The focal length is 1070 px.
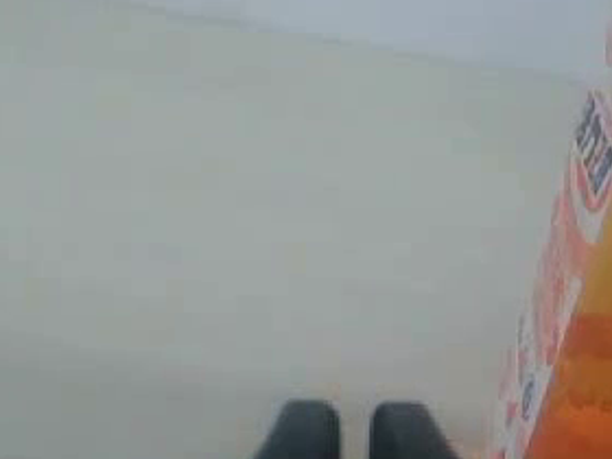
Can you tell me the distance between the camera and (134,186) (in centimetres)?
48.0

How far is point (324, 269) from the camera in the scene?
1.449 ft

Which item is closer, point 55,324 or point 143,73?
point 55,324

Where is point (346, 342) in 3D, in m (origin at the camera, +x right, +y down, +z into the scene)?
(0.015, 0.043, 0.406)

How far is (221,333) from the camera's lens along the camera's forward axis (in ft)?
1.329

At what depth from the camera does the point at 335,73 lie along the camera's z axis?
1.974 ft

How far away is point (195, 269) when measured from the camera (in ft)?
1.424

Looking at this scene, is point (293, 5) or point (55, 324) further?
point (293, 5)

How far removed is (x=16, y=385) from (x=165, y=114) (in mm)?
200

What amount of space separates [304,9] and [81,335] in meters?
0.271

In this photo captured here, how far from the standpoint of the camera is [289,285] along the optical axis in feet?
1.416

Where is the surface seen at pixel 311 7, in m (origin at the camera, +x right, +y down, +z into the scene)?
(0.003, -0.123, 0.598)

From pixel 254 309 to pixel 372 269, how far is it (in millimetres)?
57

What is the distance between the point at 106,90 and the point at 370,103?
137mm

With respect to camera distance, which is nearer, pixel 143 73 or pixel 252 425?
pixel 252 425

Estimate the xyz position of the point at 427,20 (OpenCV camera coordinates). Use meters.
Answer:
(0.067, -0.116, 0.593)

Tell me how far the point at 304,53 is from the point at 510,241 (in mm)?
200

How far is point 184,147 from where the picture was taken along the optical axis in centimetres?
51.3

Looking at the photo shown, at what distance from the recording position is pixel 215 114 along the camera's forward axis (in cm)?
54.4

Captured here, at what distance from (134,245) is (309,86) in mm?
177

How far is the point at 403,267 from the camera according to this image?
0.448 metres
